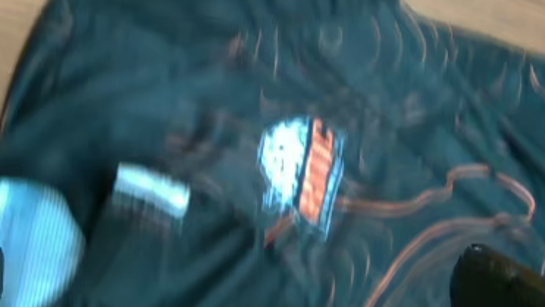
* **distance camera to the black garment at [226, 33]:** 0.301 m
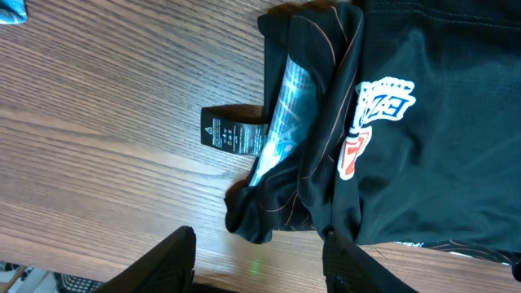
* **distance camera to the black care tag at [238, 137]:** 0.176 m
